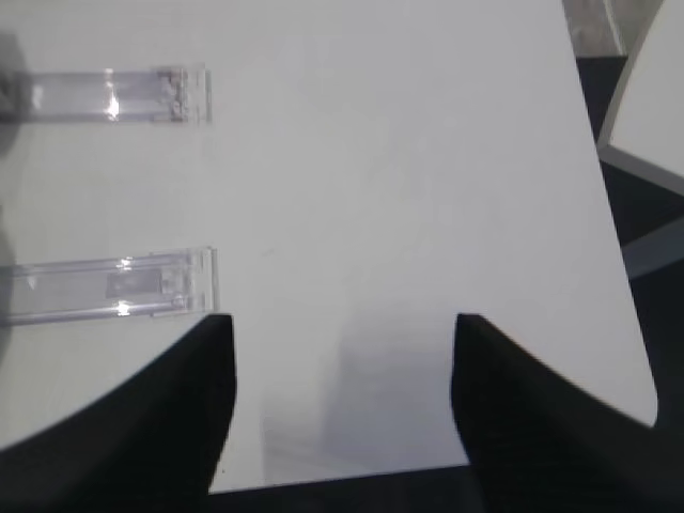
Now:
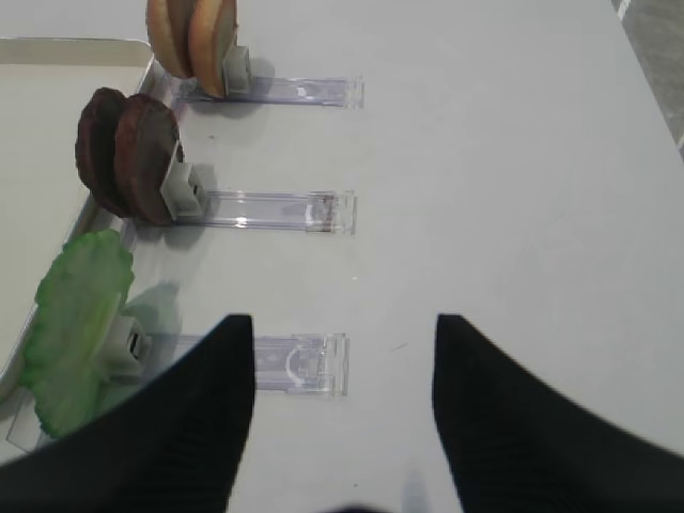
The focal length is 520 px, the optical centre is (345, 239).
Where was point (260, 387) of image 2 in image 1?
[121, 314]
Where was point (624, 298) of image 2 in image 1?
[494, 176]
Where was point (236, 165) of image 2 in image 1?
[47, 32]
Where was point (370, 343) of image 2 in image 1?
[239, 252]
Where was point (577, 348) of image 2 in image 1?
[447, 234]
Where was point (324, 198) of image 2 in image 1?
[169, 75]
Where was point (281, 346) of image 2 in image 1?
[140, 267]
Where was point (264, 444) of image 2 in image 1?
hidden
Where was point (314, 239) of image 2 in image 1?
[162, 132]
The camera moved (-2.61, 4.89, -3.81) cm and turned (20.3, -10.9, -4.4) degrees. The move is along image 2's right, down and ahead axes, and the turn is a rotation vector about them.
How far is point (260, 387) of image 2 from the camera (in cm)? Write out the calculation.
Match in image 1: (121, 314)
Lens distortion: small
With the camera's turn undone = (121, 314) rotated by (-20.3, 10.9, 4.4) degrees = (201, 494)
Parallax in y = 494 − 387 = 107 px
Pixels from centre = 494 − 239 = 255 px
Depth = (focal length × move down − pixels from centre × move ahead) / parallax = (520 × 4.89 − 255 × (-3.81)) / 107 = (2542.8 − (-971.55)) / 107 = 3514.35 / 107 = 32.8 cm
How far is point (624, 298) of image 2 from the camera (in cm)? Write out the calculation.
Match in image 1: (494, 176)
Lens distortion: small
With the camera's turn undone = (494, 176) rotated by (-20.3, 10.9, 4.4) degrees = (613, 383)
Parallax in y = 383 − 298 = 85 px
Pixels from centre = 383 − 239 = 144 px
Depth = (focal length × move down − pixels from centre × move ahead) / parallax = (520 × 4.89 − 144 × (-3.81)) / 85 = (2542.8 − (-548.64)) / 85 = 3091.44 / 85 = 36.4 cm
